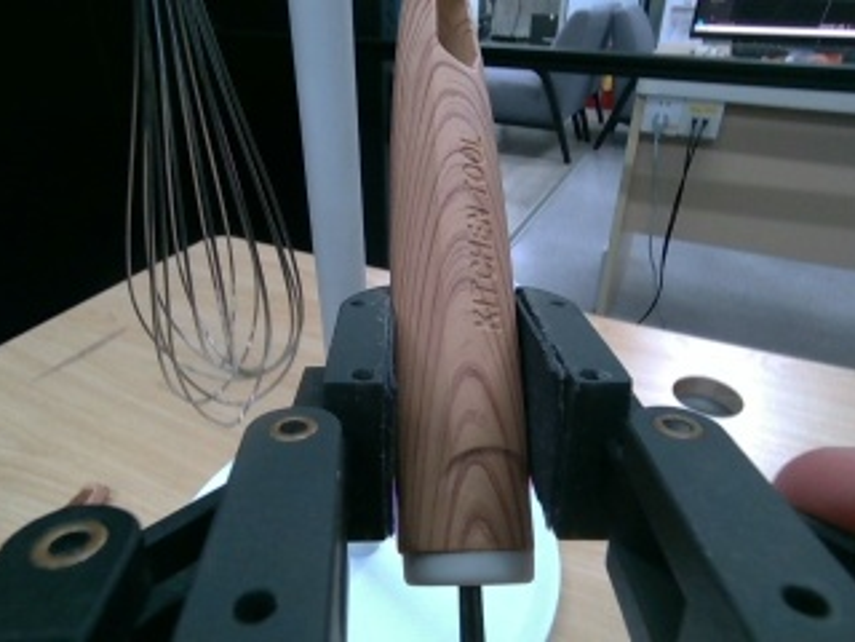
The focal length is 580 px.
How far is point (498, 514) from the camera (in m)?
0.083
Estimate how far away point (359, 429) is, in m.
0.076
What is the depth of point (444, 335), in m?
0.091
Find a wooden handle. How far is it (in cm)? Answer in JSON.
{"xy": [463, 461], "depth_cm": 8.5}
